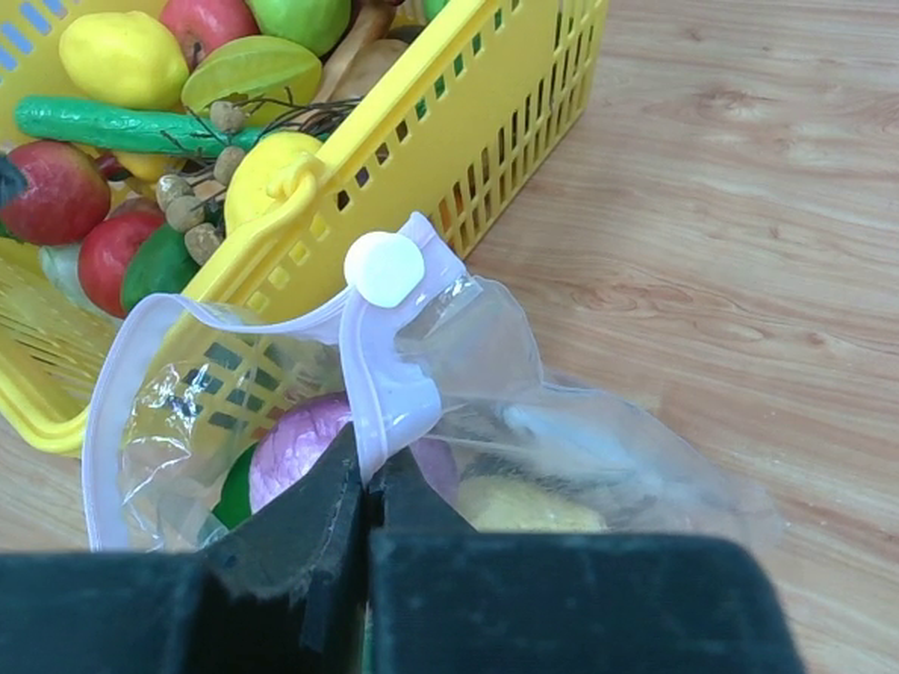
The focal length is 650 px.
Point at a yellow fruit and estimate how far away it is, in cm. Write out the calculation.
Position in the image: (118, 49)
Edges: (62, 60), (185, 60)
Size in the image = 185 - 62 = 123 px
Physical size ~ 8.2 cm
Distance = focal length * physical size / size in the image = 650 * 8.2 / 123 = 43.3 cm
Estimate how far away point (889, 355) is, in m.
0.412
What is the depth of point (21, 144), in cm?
43.7
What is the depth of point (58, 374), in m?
0.323
